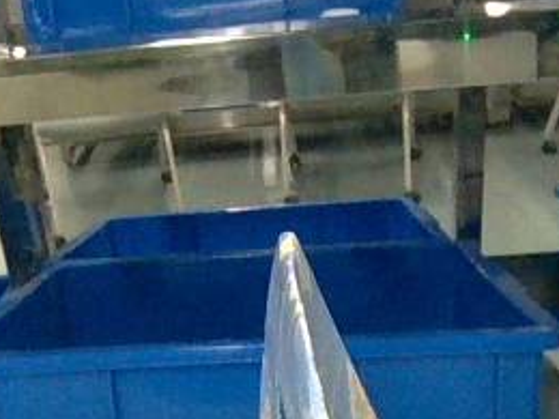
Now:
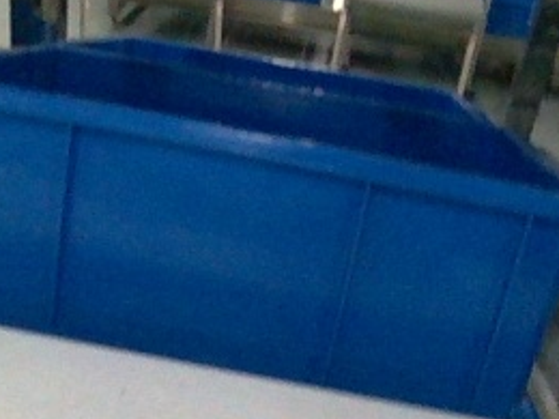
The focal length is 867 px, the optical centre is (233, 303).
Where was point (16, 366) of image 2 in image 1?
out of view
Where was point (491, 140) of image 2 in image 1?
[449, 255]
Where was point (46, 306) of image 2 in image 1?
out of view
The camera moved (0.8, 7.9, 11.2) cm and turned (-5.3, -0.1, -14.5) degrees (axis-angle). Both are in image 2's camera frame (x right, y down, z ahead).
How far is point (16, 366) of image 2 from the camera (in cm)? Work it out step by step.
Match in image 1: out of view, so can't triangulate
Depth: about 50.2 cm
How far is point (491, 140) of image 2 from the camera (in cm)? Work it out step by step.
Match in image 1: (449, 255)
Lens distortion: small
Without the rotation = (449, 255) rotated by (5.3, 0.1, 14.5) degrees = (467, 231)
Shift in y = 231 - 140 = 91 px
Pixels from centre = 231 - 303 = -72 px
Depth = (focal length * move down - pixels from centre * move ahead) / shift = (867 * 7.9 - (-72) * 11.2) / 91 = (6849.3 - (-806.4)) / 91 = 7655.7 / 91 = 84.1 cm
